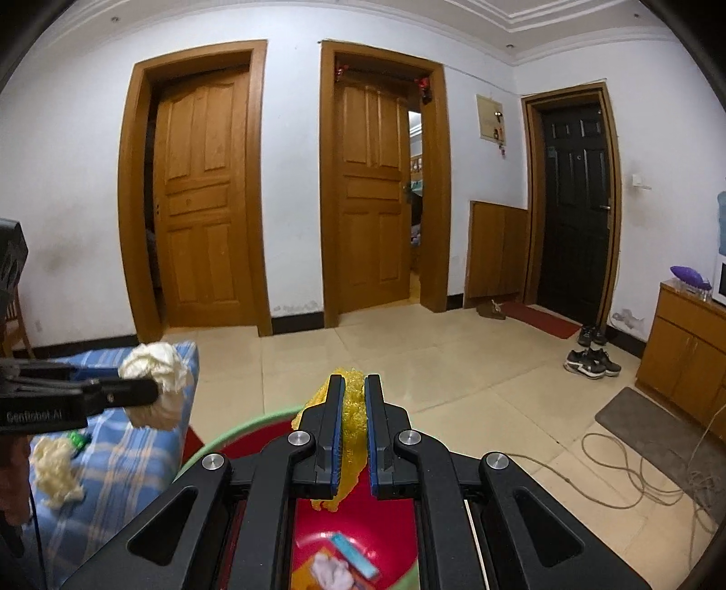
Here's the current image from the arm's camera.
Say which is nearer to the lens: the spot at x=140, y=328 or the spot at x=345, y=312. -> The spot at x=140, y=328.
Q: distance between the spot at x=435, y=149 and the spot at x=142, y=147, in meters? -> 2.12 meters.
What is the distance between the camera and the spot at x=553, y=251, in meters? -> 2.05 meters.
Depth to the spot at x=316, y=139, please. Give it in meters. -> 1.48 meters.
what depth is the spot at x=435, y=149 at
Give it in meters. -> 1.80 meters.
